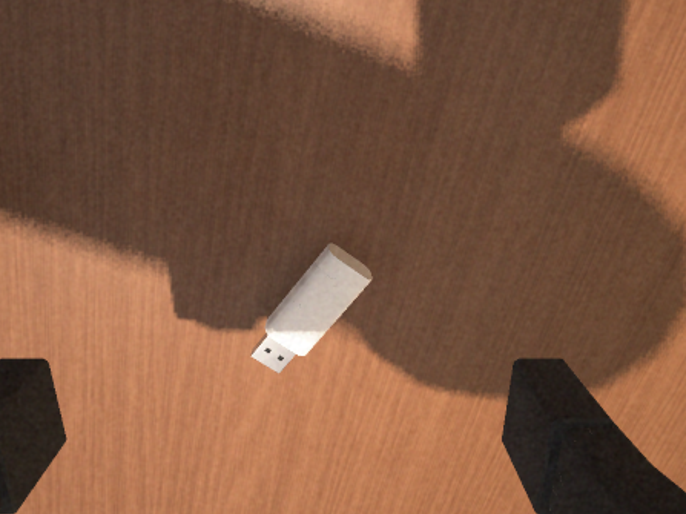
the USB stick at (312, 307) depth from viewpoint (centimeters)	15.0
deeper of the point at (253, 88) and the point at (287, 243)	point at (287, 243)
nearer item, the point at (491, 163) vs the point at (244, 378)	point at (491, 163)
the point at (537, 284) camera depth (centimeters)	16.2
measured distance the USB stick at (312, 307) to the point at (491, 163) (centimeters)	7.2
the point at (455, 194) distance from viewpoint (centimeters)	14.7
